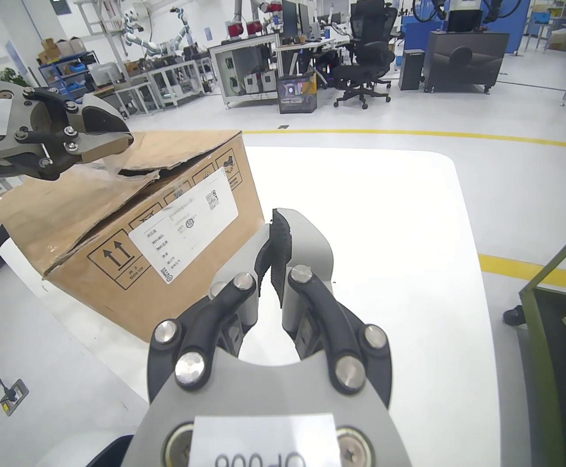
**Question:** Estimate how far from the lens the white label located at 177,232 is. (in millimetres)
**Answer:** 228 millimeters

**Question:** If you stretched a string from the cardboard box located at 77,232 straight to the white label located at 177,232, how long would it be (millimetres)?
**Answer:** 83 millimeters

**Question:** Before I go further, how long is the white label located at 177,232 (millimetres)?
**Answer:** 123 millimeters

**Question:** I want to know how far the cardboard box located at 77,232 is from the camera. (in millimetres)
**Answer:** 167 millimeters

